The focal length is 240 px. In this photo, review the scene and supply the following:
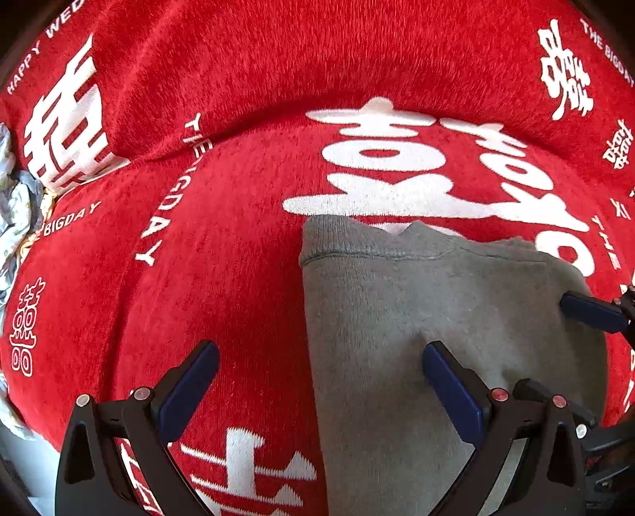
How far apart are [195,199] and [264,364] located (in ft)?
0.67

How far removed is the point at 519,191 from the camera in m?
0.21

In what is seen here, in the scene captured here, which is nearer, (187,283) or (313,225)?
(313,225)

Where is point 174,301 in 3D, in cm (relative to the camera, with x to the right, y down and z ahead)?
(-12.2, 2.5, 18.0)

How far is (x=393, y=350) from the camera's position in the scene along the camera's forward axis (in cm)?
11.0

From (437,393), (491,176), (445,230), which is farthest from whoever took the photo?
(491,176)

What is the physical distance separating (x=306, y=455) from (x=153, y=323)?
0.534 feet

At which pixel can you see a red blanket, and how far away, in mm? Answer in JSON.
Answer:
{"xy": [199, 258], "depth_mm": 197}

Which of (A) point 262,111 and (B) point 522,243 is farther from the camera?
(A) point 262,111

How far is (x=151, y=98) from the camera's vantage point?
213 millimetres

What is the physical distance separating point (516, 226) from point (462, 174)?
8.2cm

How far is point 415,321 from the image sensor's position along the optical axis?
0.384 ft

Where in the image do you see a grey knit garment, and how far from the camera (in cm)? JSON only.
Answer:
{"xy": [417, 310], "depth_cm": 12.0}

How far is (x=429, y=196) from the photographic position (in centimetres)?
20.5

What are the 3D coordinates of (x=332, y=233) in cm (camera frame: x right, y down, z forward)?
(0.7, -2.0, 13.4)

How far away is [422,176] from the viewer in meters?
0.22

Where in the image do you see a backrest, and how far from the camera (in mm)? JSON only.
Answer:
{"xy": [318, 60], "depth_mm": 191}

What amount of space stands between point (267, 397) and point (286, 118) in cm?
32.3

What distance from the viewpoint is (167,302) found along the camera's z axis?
0.18 meters

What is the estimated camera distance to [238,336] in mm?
158
